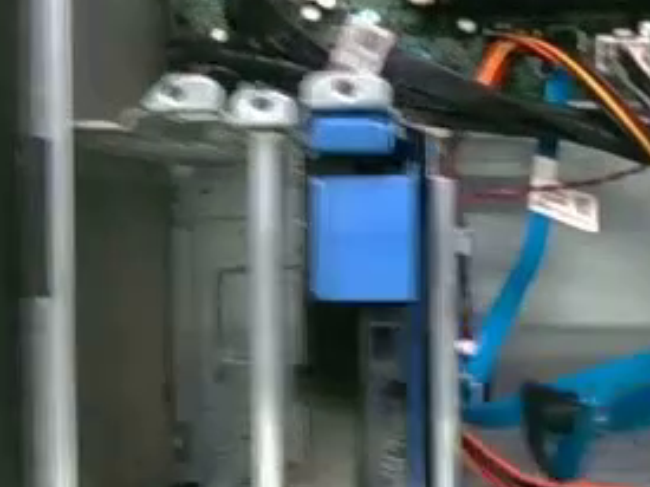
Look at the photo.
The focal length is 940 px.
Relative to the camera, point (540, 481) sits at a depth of 10 in.
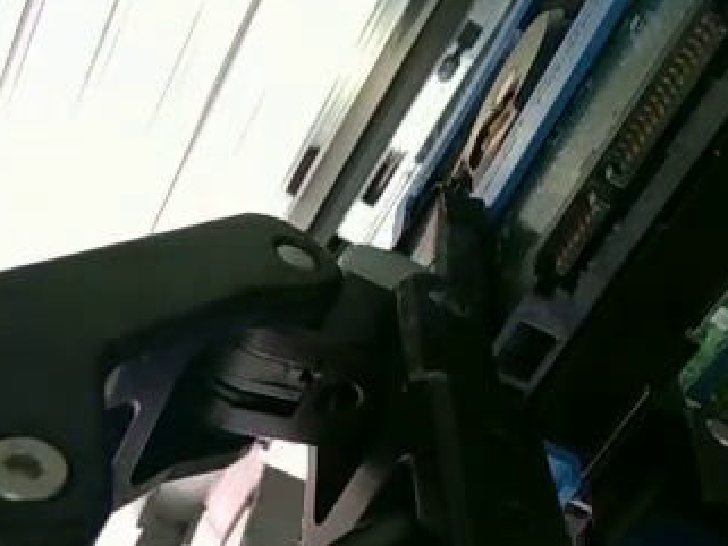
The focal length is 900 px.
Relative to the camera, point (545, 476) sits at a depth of 3 in.
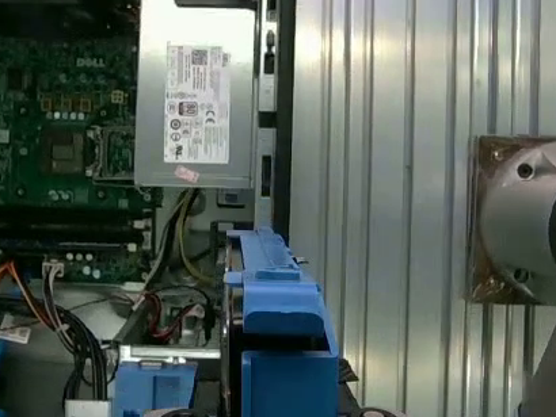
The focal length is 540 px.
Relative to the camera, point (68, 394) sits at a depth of 16 in.
